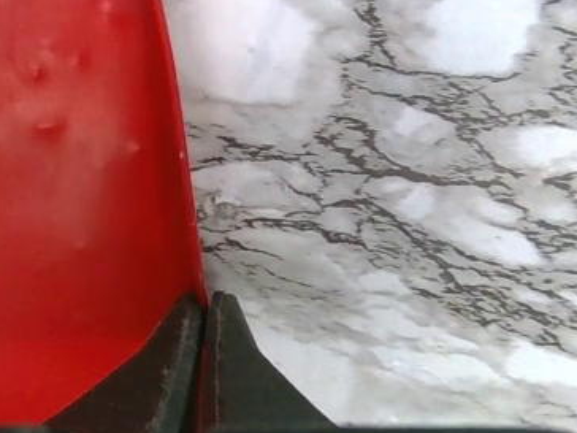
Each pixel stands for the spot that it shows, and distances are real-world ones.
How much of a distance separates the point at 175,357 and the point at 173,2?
0.065 metres

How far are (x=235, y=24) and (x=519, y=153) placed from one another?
62mm

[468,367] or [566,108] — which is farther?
[468,367]

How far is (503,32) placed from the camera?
0.130 metres

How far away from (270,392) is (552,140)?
83 mm

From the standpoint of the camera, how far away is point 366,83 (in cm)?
13.3

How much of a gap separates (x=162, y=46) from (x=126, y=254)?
0.045 meters

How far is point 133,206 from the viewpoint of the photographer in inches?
5.60

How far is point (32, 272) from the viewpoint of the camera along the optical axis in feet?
0.481

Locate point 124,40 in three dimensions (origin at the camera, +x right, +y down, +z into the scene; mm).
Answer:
(-31, -33, 128)

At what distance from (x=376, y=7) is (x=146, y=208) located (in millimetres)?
61

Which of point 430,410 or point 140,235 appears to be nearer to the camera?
point 140,235

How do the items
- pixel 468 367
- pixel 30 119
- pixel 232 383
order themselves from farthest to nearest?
pixel 468 367
pixel 30 119
pixel 232 383

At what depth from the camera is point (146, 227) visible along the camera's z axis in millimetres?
144

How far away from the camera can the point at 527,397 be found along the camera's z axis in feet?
0.554

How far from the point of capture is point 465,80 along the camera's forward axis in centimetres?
13.4

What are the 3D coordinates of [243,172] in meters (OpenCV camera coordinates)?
(-0.010, -0.009, 0.141)

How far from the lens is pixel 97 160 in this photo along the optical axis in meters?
0.138

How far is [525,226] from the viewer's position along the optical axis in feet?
0.486

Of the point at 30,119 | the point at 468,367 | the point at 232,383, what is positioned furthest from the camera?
the point at 468,367

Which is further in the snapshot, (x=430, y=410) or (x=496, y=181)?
(x=430, y=410)

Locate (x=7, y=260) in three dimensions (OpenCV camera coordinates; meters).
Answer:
(-0.061, 0.010, 0.145)

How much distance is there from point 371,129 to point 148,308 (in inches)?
2.46
